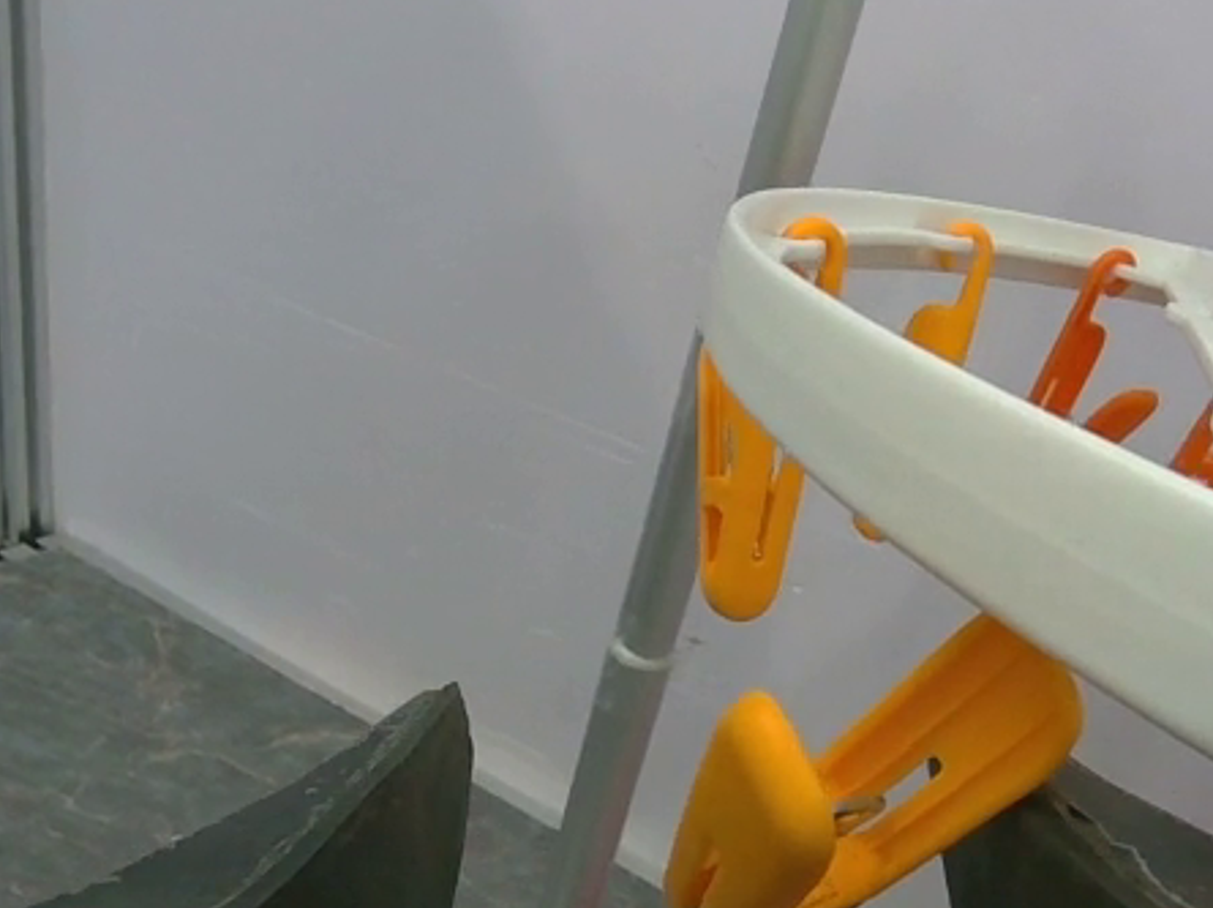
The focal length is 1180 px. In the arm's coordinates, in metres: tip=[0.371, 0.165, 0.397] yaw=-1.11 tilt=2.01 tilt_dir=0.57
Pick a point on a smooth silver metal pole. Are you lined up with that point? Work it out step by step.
Smooth silver metal pole: at (633, 688)
Going straight down, the gripper lands: below the image
Error right in the image: about 0.003 m
Error up in the image: about 0.223 m
Image right, in the arm's axes = (cos(yaw), sin(yaw)) = (cos(-1.11), sin(-1.11)) = (0.445, -0.896)
Image up, in the arm's axes = (-sin(yaw), cos(yaw)) = (0.896, 0.445)
Move = error right * image right + error up * image up = 0.003 * (0.445, -0.896) + 0.223 * (0.896, 0.445) = (0.201, 0.097) m
New position = tip + move = (0.371, 0.165) + (0.201, 0.097) = (0.572, 0.262) m
Length of the move = sqrt(0.201^2 + 0.097^2) = 0.223 m
Lined up (within 0.02 m)? 0.223 >= 0.02, so no
